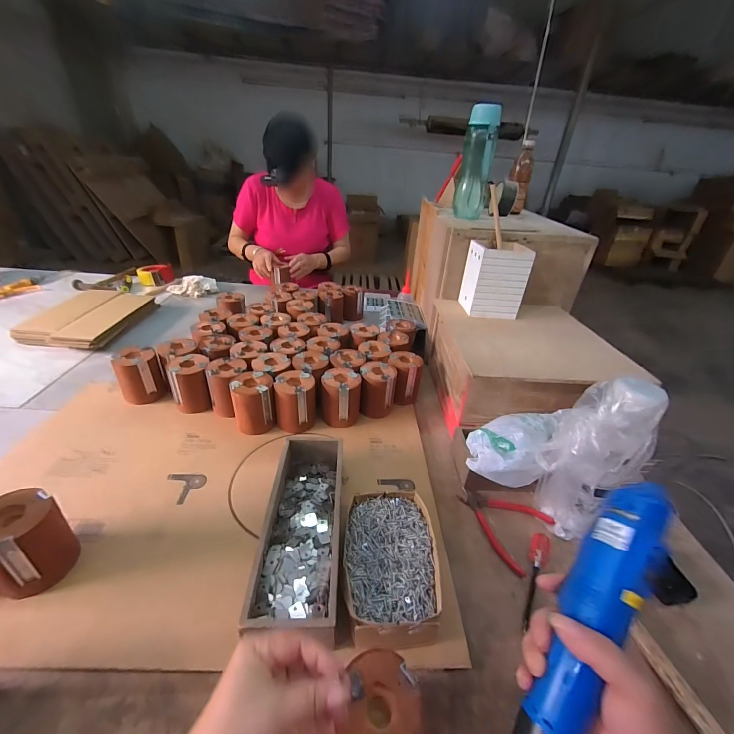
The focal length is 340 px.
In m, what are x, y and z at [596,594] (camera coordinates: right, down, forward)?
(0.168, 0.166, 0.249)

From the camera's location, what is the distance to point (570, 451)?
0.47m

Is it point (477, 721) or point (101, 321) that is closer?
point (477, 721)

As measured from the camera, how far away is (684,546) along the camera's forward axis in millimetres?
536

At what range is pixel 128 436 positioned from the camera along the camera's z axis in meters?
0.64

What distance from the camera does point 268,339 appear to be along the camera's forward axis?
2.646 ft

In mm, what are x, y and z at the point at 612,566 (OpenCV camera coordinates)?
(182, 147, 253)

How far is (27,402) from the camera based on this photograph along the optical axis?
27.64 inches

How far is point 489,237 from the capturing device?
2.518 ft

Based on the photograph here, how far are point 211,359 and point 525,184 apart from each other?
0.98 metres

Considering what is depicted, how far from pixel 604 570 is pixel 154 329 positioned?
1.14m

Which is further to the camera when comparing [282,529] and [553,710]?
[282,529]

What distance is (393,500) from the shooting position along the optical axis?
0.51 meters

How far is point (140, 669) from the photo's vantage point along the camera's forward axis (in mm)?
370

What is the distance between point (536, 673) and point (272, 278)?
1253 mm

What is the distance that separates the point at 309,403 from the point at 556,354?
473mm

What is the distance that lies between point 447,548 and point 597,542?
0.27 meters

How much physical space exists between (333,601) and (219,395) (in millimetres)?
443

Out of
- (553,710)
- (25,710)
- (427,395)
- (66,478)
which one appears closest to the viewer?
(553,710)

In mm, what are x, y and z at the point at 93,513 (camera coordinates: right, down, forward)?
(-397, 212, 496)

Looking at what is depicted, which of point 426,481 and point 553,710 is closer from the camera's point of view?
point 553,710

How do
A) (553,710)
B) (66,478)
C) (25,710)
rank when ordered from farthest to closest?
(66,478)
(25,710)
(553,710)

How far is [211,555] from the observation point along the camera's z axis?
47.2cm
